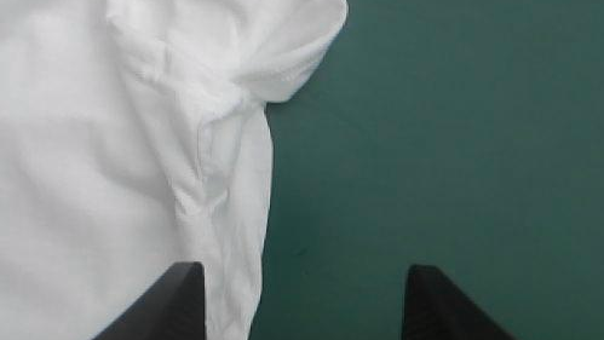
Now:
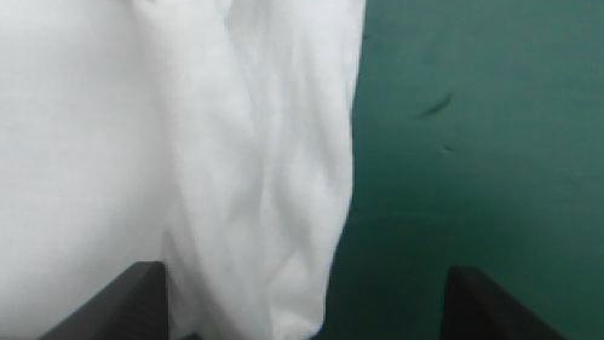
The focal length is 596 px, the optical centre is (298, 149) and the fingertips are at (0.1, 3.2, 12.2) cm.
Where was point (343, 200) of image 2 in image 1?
[257, 295]
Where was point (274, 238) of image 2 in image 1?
[226, 312]
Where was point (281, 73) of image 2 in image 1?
[230, 237]
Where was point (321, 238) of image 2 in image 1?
[247, 310]
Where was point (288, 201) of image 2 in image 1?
[232, 295]
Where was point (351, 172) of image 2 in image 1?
[261, 282]
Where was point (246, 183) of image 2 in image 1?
[217, 284]
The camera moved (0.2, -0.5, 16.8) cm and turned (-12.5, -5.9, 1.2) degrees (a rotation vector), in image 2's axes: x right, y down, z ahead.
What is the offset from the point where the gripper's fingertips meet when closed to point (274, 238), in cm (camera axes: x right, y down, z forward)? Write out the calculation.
In image 1: (226, 312)
Lens distortion: small
With the camera's turn undone = (226, 312) rotated by (12.5, 5.9, -1.2) degrees = (291, 178)
Parallax in y = 178 - 238 = -60 px
Pixels from centre = 178 - 149 = 29 px
Depth = (focal length * move down - pixels from centre * move ahead) / parallax = (596 * (-0.5) - 29 * 16.8) / (-60) = (-298 - 487.2) / (-60) = -785.2 / (-60) = 13.1 cm
Right of the camera = (x - centre x) * depth / focal length = (274 - 298) * 13.1 / 596 = -0.5 cm
Down from the camera = (y - centre y) * depth / focal length = (238 - 149) * 13.1 / 596 = 2.0 cm
Offset = (right, down, depth) - fingertips = (-0.5, 2.0, 13.1) - (0.1, 3.2, 12.2) = (-0.6, -1.2, 0.9) cm
Between the fingers? maybe
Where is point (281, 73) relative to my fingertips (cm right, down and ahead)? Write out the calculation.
In image 1: (230, 237)
Lens distortion: small
With the camera's turn undone = (230, 237) rotated by (12.5, 5.9, -1.2) degrees = (293, 107)
Parallax in y = 107 - 73 = 34 px
Pixels from centre = 107 - 149 = -42 px
Depth = (focal length * move down - pixels from centre * move ahead) / parallax = (596 * (-0.5) - (-42) * 16.8) / 34 = (-298 - (-705.6)) / 34 = 407.6 / 34 = 12.0 cm
Right of the camera = (x - centre x) * depth / focal length = (281 - 298) * 12.0 / 596 = -0.3 cm
Down from the camera = (y - centre y) * depth / focal length = (73 - 149) * 12.0 / 596 = -1.5 cm
Offset = (right, down, depth) - fingertips = (-0.3, -1.5, 12.0) - (0.1, 3.2, 12.2) = (-0.4, -4.7, -0.2) cm
Between the fingers? no
